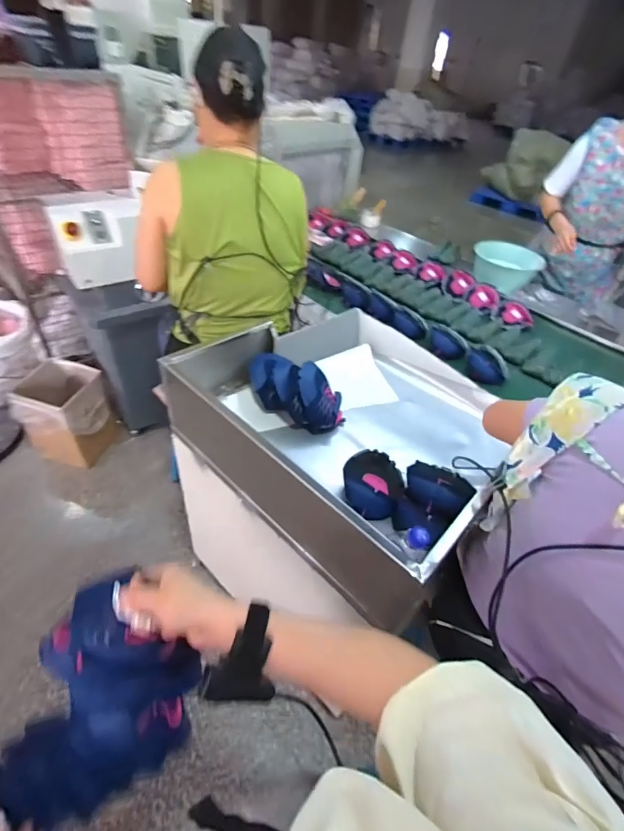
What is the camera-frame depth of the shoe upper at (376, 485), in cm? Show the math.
Opposite edges: (373, 450), (373, 521)
Actual size across the view ≈ 15.9 cm
Apparent size = 521 - 450 = 71 px
Focal length ≈ 400 px
Distance from the camera = focal length · actual size / apparent size = 400 · 15.9 / 71 = 89.6 cm
